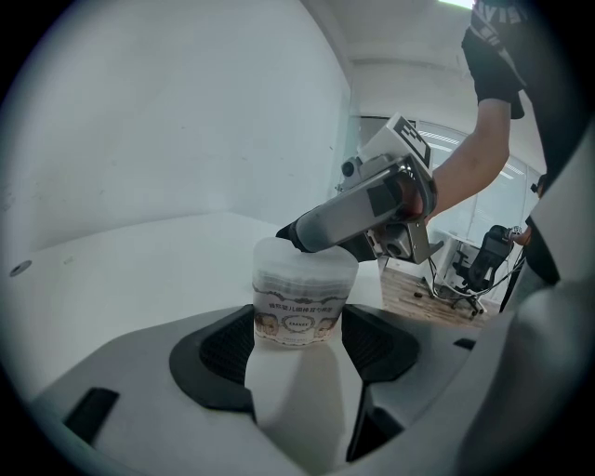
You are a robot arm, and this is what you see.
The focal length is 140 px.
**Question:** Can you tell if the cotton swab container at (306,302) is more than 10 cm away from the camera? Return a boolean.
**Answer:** false

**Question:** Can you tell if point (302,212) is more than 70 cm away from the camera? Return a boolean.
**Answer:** true

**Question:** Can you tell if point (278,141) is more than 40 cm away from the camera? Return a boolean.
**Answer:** true

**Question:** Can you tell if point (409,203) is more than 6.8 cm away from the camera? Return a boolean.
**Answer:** true

